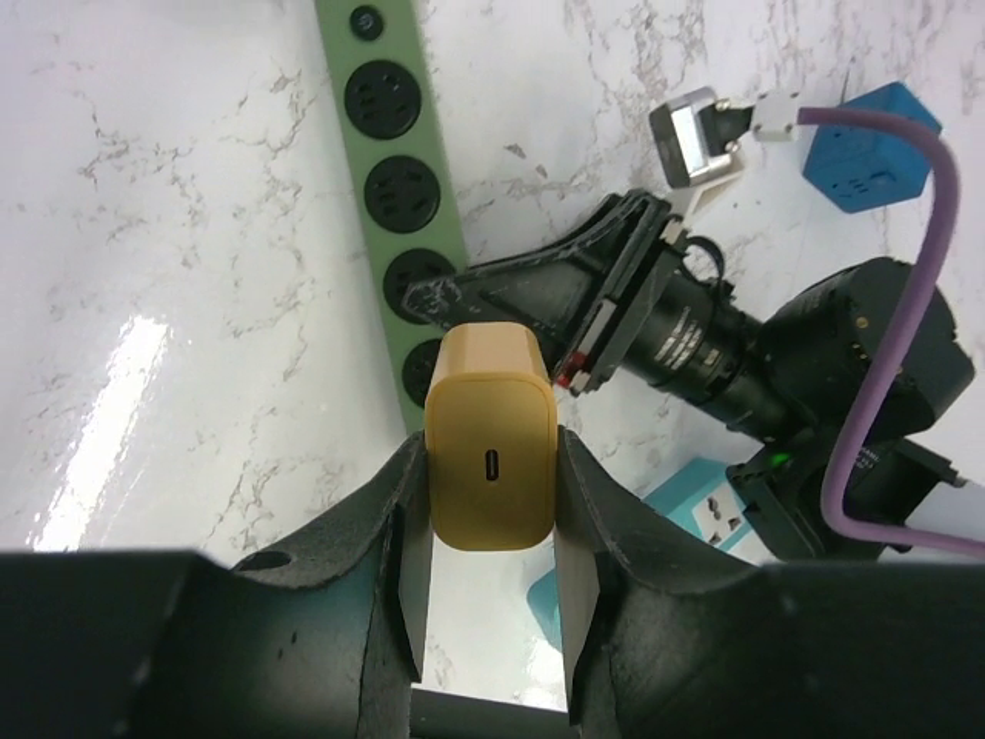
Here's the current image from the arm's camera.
Please tell me the depth of the green power strip as seen from the camera.
A) 49.0 in
B) 23.6 in
C) 11.3 in
=> C
The yellow plug — how long is it?
A) 2.2 in
B) 1.2 in
=> A
Would the yellow plug go between two walls 2 in apart?
A) Yes
B) No
=> A
Estimate the camera's range to the yellow plug.
A) 8.3 in
B) 5.0 in
=> B
